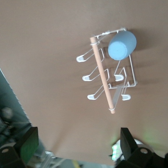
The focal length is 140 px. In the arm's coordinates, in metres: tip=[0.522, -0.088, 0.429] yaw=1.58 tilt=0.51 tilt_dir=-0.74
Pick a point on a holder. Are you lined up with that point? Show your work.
Holder: at (102, 74)
Spot straight below the gripper: (125, 51)
Error right in the picture ≈ -0.043 m
Error up in the picture ≈ -0.030 m
Picture right, in the arm's axes = (cos(yaw), sin(yaw)) = (cos(1.58), sin(1.58)) = (-0.009, 1.000)
Picture up, in the arm's axes = (-sin(yaw), cos(yaw)) = (-1.000, -0.009)
Move = error right × picture right + error up × picture up = -0.043 × (-0.009, 1.000) + (-0.030) × (-1.000, -0.009) = (0.030, -0.043) m
Target = tip + move = (0.522, -0.088) + (0.030, -0.043) = (0.552, -0.131) m
Distance to move = √(0.030² + (-0.043)²) = 0.052 m
Lined up (within 0.02 m)? 0.052 ≥ 0.02, so no
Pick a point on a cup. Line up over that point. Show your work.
Cup: at (122, 45)
Spot straight below the gripper: (125, 51)
Error right in the picture ≈ 0.006 m (measured in the arm's xy plane; from this camera angle, the point appears left of the landing spot)
Error up in the picture ≈ 0.053 m
Picture right, in the arm's axes = (cos(yaw), sin(yaw)) = (cos(1.58), sin(1.58)) = (-0.009, 1.000)
Picture up, in the arm's axes = (-sin(yaw), cos(yaw)) = (-1.000, -0.009)
Move = error right × picture right + error up × picture up = 0.006 × (-0.009, 1.000) + 0.053 × (-1.000, -0.009) = (-0.053, 0.006) m
Target = tip + move = (0.522, -0.088) + (-0.053, 0.006) = (0.469, -0.082) m
Distance to move = √((-0.053)² + 0.006²) = 0.053 m
Lined up already (within 0.02 m)? 0.053 ≥ 0.02, so no
